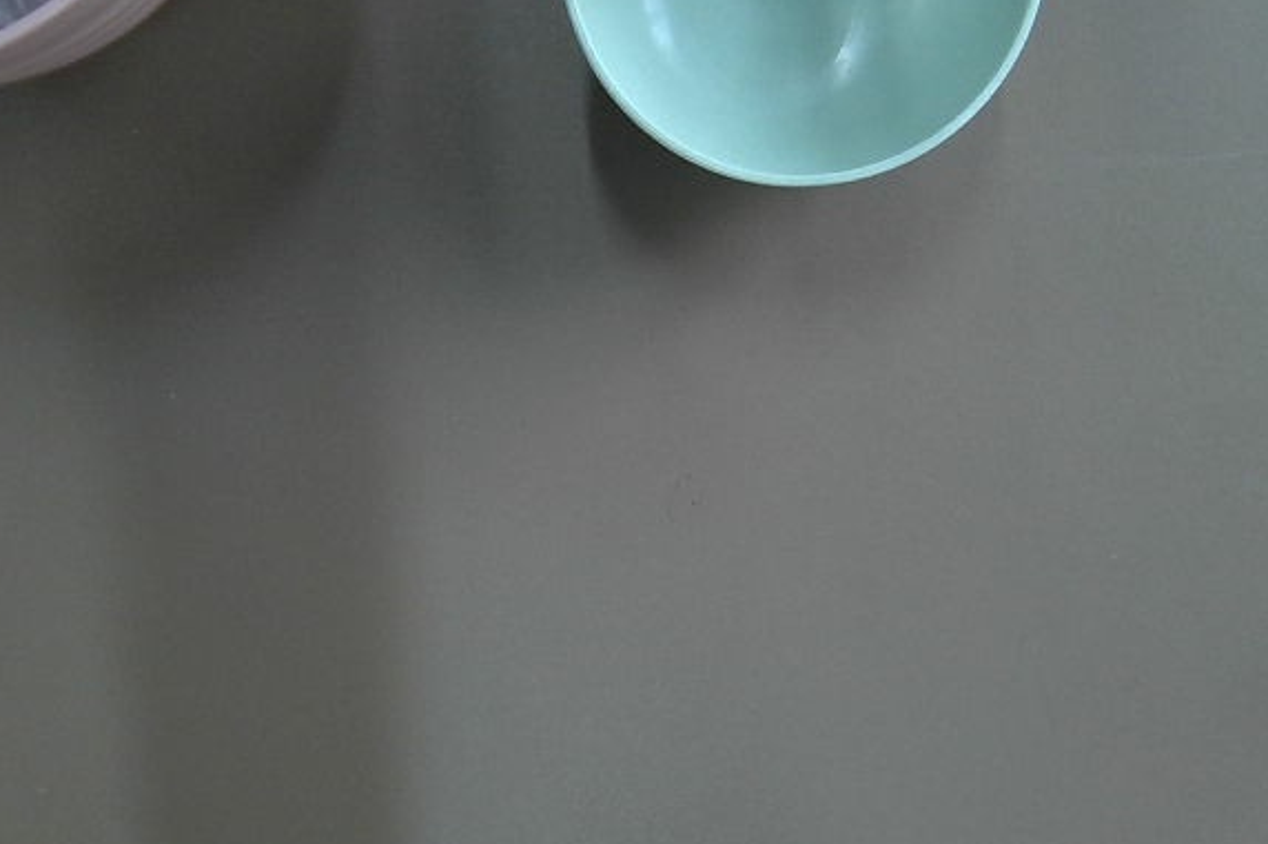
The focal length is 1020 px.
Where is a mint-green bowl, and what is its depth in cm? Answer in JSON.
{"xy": [796, 23], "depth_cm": 33.6}
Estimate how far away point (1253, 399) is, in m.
0.351
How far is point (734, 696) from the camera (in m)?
0.354
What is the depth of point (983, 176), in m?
0.345
